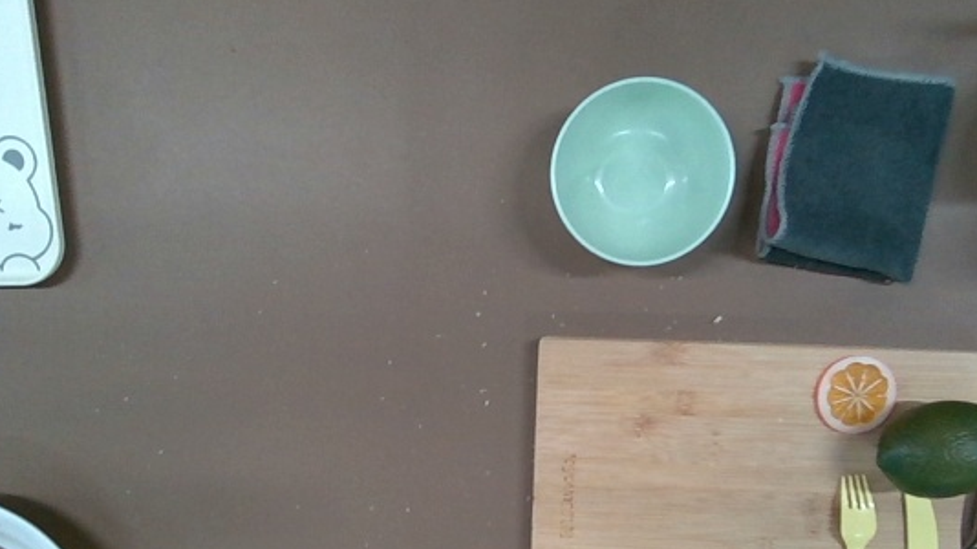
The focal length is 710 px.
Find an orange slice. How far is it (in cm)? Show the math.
Pixel: (857, 387)
Edges: (816, 395), (895, 395)
Size in the image = 895 - 816 = 79 px
Real size ≈ 5.7 cm
Distance = focal length · real size / size in the image = 710 · 5.7 / 79 = 51.2 cm
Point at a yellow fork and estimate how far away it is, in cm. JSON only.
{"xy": [857, 505], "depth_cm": 52.3}
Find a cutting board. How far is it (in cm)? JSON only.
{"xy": [690, 465], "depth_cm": 53.4}
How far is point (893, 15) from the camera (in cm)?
48.8
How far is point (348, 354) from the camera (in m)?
0.550
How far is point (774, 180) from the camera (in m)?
0.489
